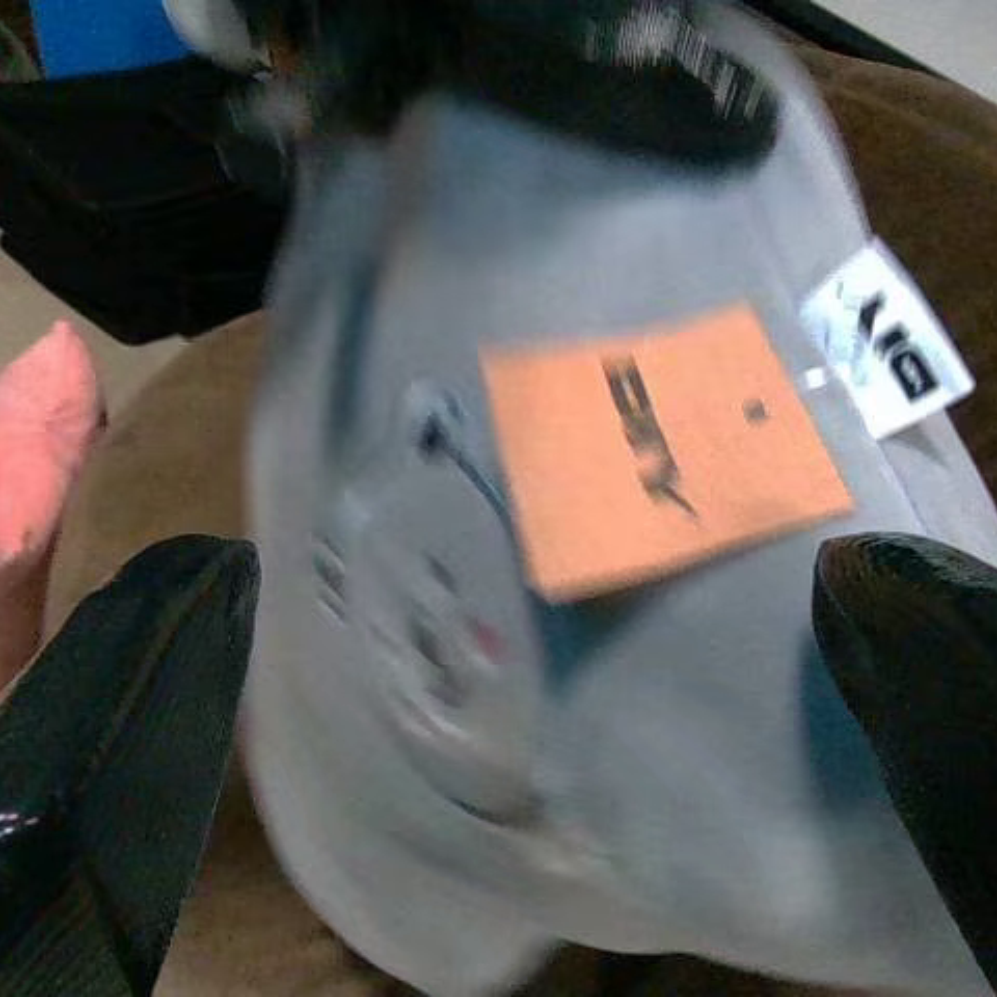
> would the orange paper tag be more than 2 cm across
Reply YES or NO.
YES.
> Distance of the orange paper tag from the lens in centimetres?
About 13.4 cm from the camera.
